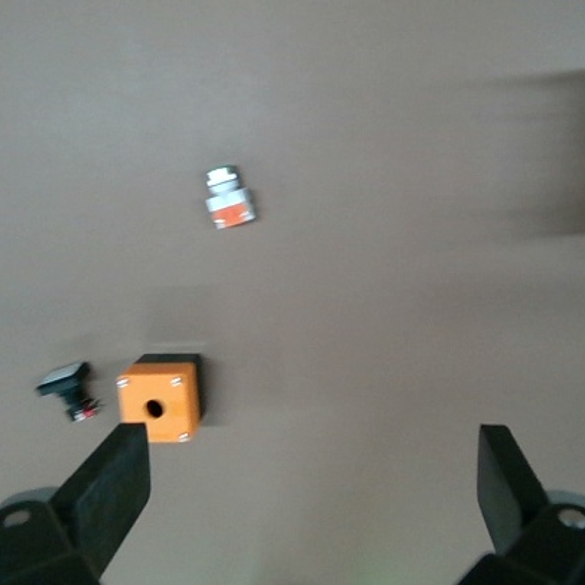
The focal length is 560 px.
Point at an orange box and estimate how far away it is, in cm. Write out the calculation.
Position in the image: (159, 389)
Edge pixels: (159, 354), (159, 441)
Span in the image = 441 - 354 = 87 px
Physical span ≈ 9.4 cm
Depth = focal length * physical span / span in the image = 560 * 9.4 / 87 = 60.5 cm
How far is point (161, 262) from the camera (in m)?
0.629
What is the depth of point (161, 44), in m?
0.587
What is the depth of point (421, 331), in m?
0.634
